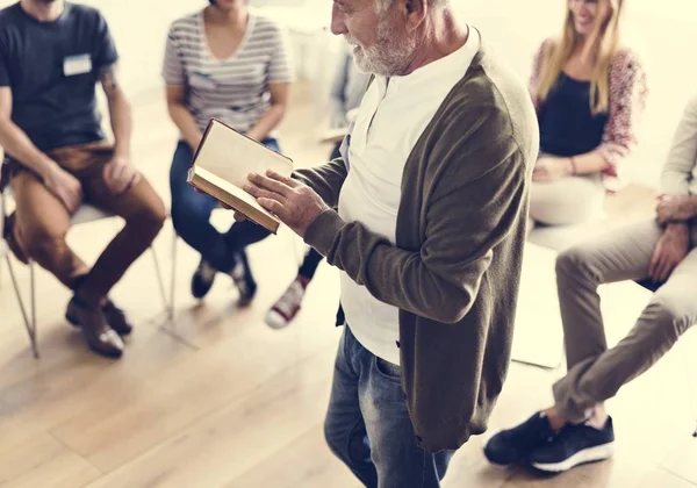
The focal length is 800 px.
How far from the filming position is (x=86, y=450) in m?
2.23

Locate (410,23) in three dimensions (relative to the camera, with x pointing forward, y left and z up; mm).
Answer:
(1220, -94, 334)

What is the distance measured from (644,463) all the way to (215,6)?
1975mm

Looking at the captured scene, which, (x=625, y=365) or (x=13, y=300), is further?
(x=13, y=300)

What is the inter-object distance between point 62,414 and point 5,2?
2.37 metres

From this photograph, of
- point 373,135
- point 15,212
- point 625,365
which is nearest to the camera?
point 373,135

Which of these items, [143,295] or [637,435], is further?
[143,295]

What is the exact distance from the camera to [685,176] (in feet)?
7.80

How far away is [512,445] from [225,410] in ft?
2.76

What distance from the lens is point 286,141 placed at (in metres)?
4.24

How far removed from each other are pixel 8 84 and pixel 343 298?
1585 millimetres

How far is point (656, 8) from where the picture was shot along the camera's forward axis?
3658 millimetres

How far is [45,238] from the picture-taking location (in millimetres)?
2445

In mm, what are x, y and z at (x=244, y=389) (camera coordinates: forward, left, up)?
(2496, 323, -453)

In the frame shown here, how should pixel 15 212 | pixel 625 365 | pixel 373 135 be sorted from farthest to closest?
pixel 15 212, pixel 625 365, pixel 373 135

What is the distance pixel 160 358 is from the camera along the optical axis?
8.59ft

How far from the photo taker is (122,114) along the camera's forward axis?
276cm

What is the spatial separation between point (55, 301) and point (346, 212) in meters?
1.80

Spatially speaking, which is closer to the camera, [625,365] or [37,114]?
[625,365]

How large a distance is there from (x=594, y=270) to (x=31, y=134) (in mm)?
1813

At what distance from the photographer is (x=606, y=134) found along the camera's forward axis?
254 cm

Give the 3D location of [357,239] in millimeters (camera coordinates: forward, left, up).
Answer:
(1295, -14, 7)

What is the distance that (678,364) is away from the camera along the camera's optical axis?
2705mm
